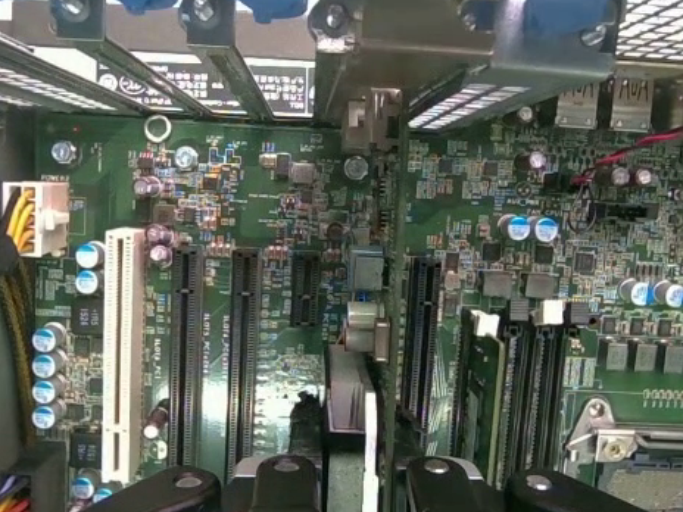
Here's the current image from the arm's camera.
Q1. In this photo, does the spot at (71, 53) lie less than 20 cm from the point the shot was taken from?
[A] No [B] Yes
A1. B

Q2. In this photo, does the gpu @ (354, 418) lie less than 9 cm from the point the shot was taken from?
[A] No [B] Yes
A2. A

Q3. In this photo, does the green motherboard @ (679, 234) lie less than 38 cm from the point the shot was taken from?
[A] No [B] Yes
A3. B

Q4. In this photo, does the spot at (351, 486) lie less than 10 cm from the point the shot was taken from?
[A] Yes [B] No
A4. B

Q5. In this photo, does the spot at (143, 181) lie less than 30 cm from the point the shot was taken from?
[A] No [B] Yes
A5. B

Q6. In this photo, does the spot at (171, 411) lie less than 15 cm from the point the shot was taken from?
[A] No [B] Yes
A6. A

Q7. In this image, which is closer: the spot at (34, 34) or the spot at (623, 246)?
[A] the spot at (623, 246) [B] the spot at (34, 34)
A7. B

Q8. Estimate the distance from the camera to the spot at (576, 299).
[A] 21.2 cm [B] 42.2 cm [C] 84.2 cm
A8. A

